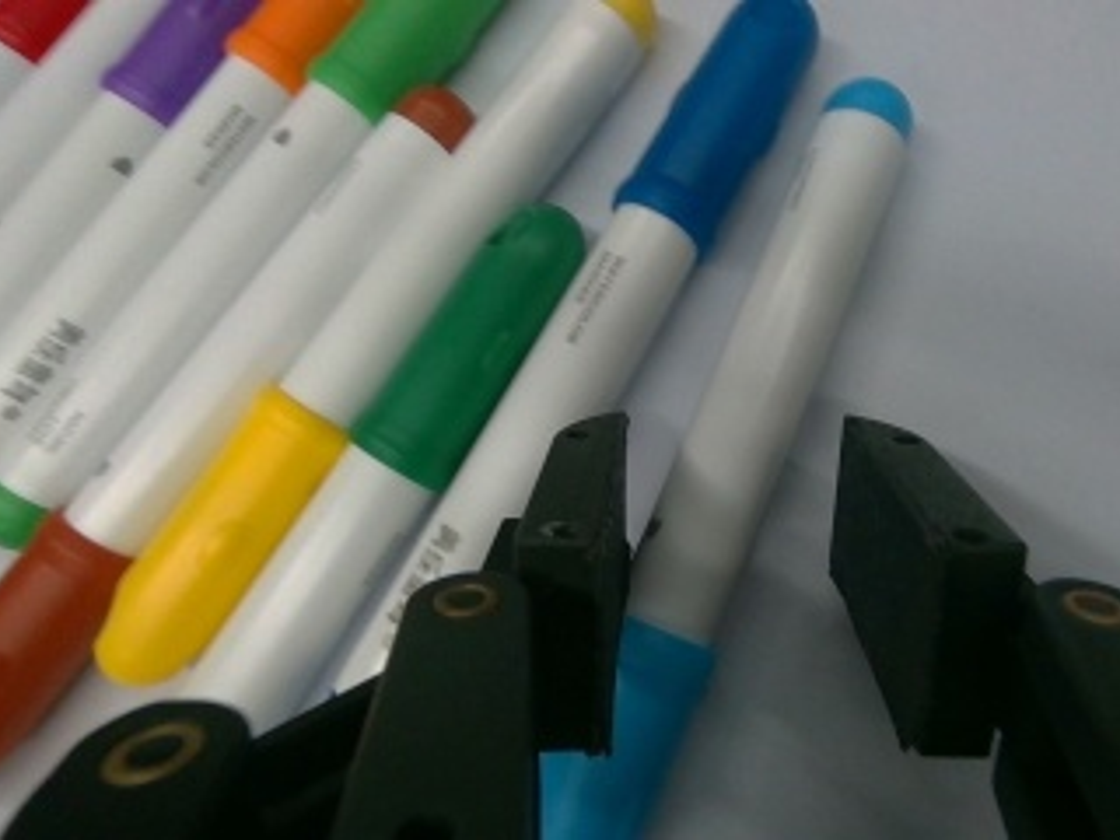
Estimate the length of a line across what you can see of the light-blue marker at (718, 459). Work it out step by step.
True span ≈ 1.5 cm
Edges: (682, 445), (776, 483)
Apparent span = √((776 - 682)² + (483 - 445)²) = 101 px
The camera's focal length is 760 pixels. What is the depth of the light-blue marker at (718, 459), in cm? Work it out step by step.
Distance from the camera = focal length · true span / apparent span = 760 · 1.5 / 101 = 11.3 cm
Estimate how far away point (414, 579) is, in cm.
10.8
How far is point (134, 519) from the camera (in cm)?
11.5
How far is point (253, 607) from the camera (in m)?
0.110
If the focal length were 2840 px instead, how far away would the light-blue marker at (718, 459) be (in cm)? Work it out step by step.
Distance from the camera = focal length · true span / apparent span = 2840 · 1.5 / 101 = 42.2 cm
